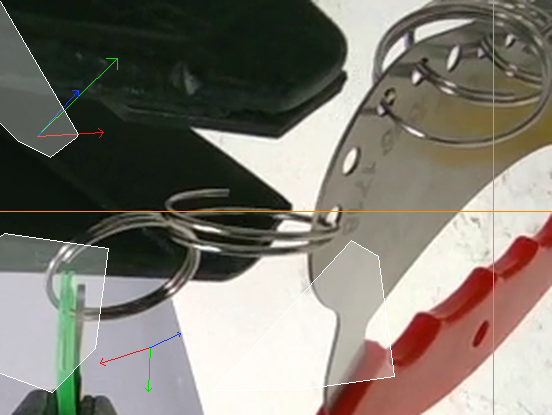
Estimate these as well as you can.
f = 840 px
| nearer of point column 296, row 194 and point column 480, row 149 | point column 480, row 149 |
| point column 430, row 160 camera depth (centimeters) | 15.3 |
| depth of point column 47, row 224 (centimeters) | 12.5 |
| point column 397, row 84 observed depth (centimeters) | 14.7 |
